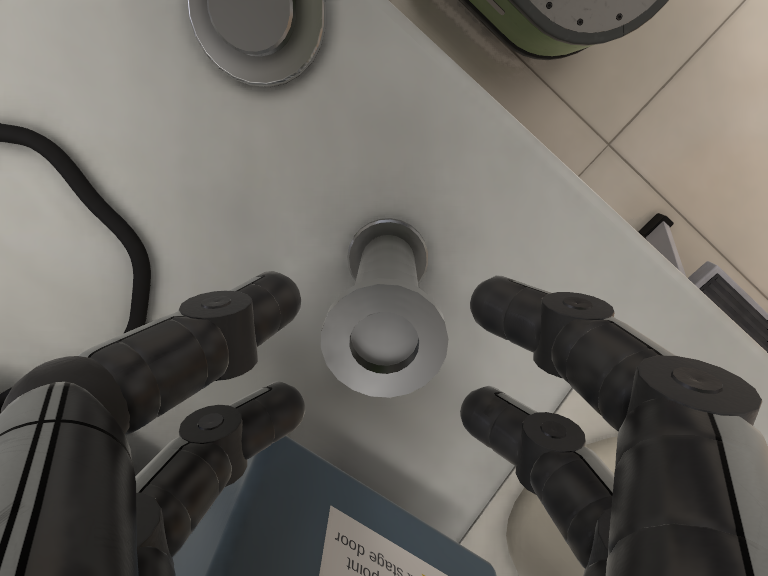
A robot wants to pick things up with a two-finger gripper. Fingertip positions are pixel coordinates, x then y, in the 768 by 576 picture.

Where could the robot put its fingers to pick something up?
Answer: [[302, 299], [467, 307]]

